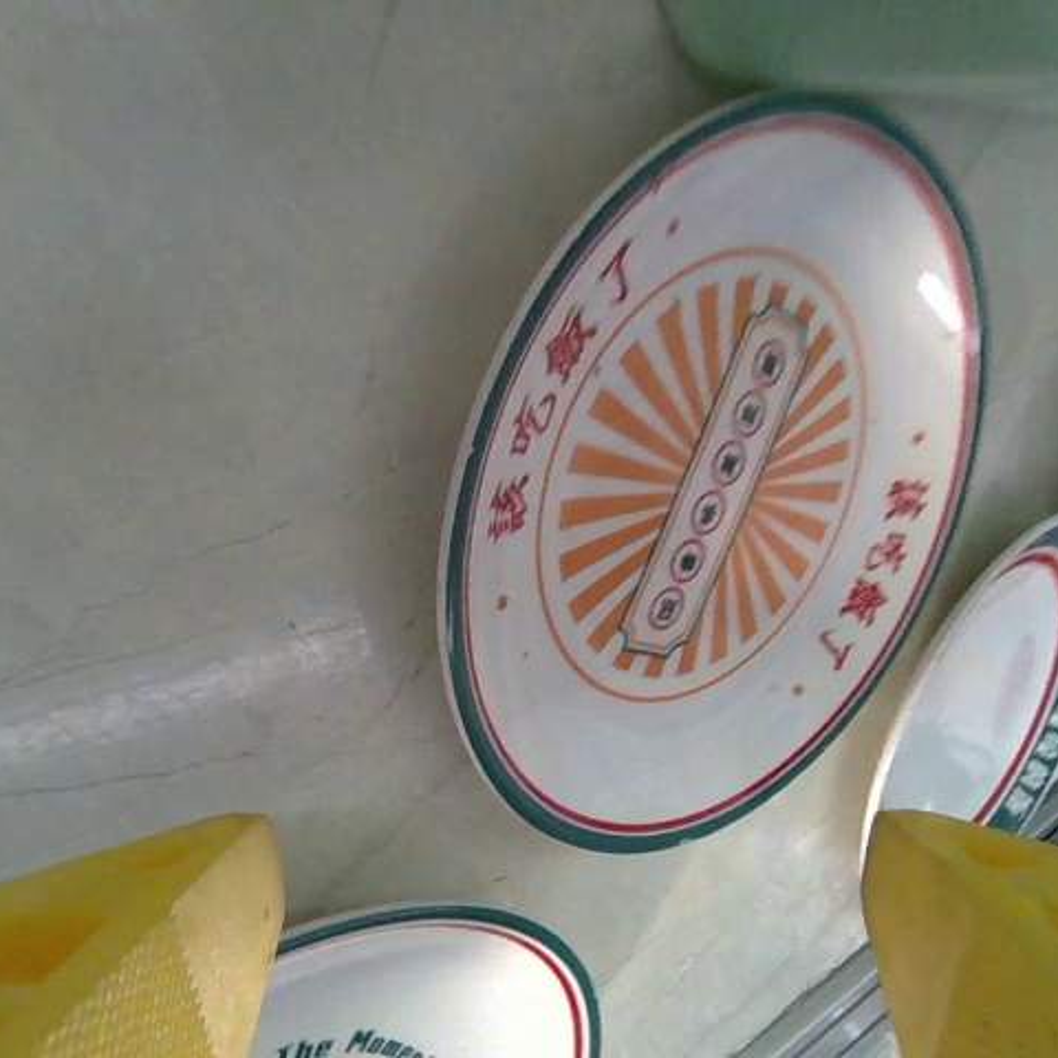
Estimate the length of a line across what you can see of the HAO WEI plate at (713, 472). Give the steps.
Actual span ≈ 17.2 cm
Edges: (548, 831), (876, 111)
Span in pixels = √((876 − 548)² + (831 − 111)²) = 791 px
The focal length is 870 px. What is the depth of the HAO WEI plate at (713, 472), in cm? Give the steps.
Depth = focal length × actual span / span in pixels = 870 × 17.2 / 791 = 18.9 cm
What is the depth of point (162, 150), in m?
0.12
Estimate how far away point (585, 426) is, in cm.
17.8
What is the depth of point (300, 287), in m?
0.14
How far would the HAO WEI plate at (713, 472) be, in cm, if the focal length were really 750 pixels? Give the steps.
Depth = focal length × actual span / span in pixels = 750 × 17.2 / 791 = 16.3 cm
